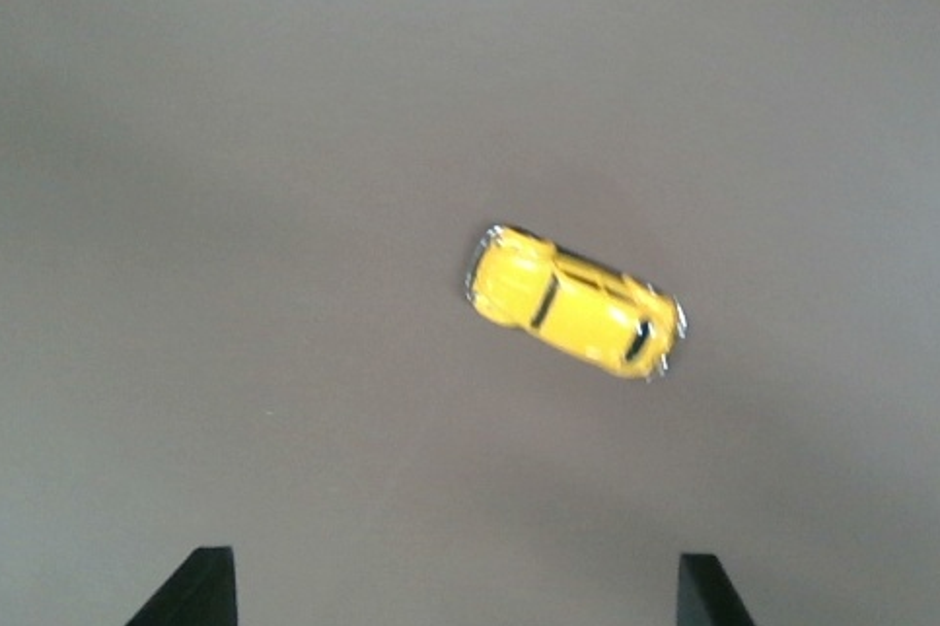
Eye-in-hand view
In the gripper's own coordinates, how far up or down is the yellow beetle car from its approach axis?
To line the gripper up with the yellow beetle car in its own frame, it must move 2.9 cm up.
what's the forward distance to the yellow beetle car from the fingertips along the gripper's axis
Depth-wise, along the approach, the yellow beetle car lies in front of the fingers by 20.2 cm.
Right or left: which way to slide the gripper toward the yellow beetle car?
The yellow beetle car lies to the gripper's right.
